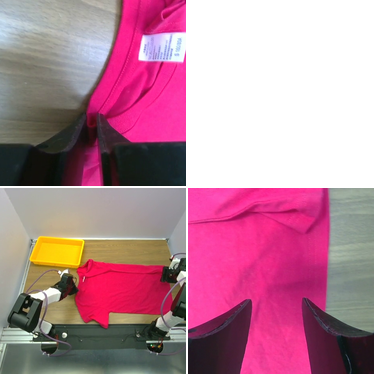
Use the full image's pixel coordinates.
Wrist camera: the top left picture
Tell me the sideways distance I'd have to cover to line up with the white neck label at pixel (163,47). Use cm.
right by 6.4 cm

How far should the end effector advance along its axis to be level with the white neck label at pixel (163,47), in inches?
about 1.6 in

